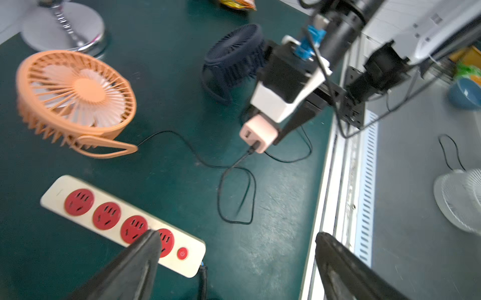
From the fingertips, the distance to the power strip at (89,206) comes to twenty-six centimetres.
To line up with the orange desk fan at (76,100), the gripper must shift left.
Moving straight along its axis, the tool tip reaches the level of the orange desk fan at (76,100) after sixteen centimetres.
